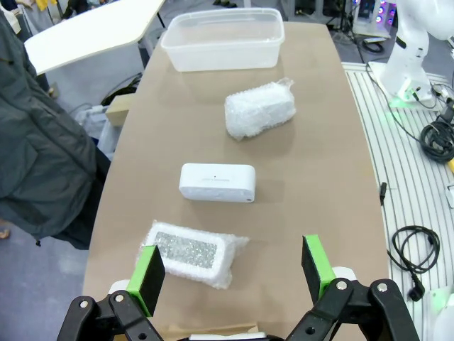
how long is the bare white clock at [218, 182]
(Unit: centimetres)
13.3
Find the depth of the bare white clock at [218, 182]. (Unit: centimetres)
44.1
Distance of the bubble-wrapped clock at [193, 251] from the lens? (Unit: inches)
15.8
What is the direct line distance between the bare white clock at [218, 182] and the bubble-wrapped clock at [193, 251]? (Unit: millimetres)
124
